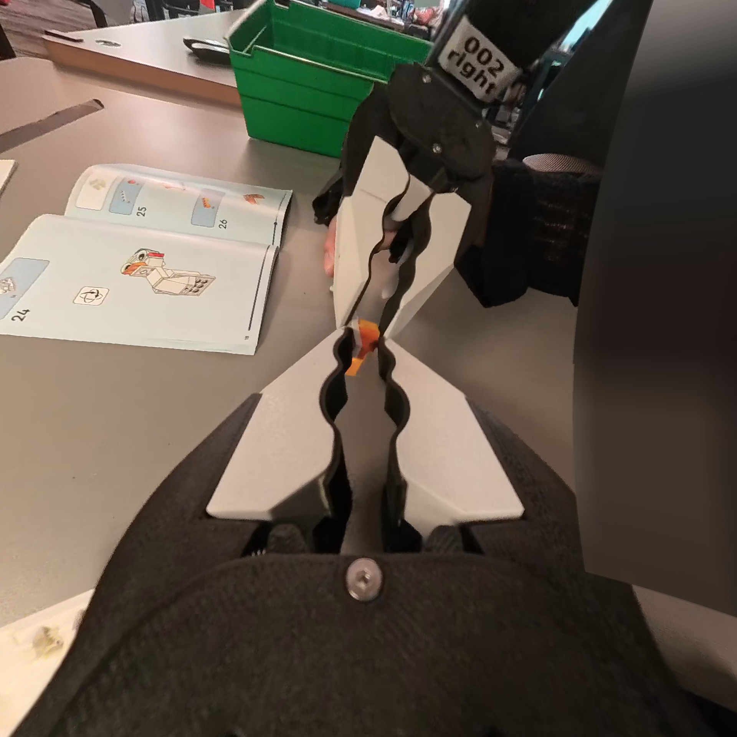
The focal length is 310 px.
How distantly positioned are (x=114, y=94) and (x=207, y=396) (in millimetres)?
563

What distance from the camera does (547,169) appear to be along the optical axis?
1.457 ft

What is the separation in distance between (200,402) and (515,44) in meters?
0.24

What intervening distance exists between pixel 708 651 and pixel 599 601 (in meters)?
0.18

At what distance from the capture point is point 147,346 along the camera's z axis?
194mm

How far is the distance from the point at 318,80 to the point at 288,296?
0.31 m

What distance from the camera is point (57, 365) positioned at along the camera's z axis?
0.574ft

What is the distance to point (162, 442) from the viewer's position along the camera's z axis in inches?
6.30

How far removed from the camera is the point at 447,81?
0.18m

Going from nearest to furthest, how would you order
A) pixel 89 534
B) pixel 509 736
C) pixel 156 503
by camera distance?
1. pixel 509 736
2. pixel 156 503
3. pixel 89 534

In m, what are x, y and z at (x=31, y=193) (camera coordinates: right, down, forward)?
(-0.291, -0.151, 0.267)

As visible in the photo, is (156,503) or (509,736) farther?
(156,503)

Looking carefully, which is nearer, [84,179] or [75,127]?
[84,179]

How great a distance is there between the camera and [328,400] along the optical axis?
0.10m

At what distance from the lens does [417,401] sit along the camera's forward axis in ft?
0.31

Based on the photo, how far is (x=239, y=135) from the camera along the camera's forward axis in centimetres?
44.0

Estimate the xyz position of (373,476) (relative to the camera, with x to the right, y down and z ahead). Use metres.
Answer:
(0.003, 0.060, 0.171)

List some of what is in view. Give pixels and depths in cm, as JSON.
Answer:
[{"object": "green bin", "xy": [319, 91], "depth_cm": 38.0}, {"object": "open instruction booklet", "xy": [131, 259], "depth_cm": 22.8}]
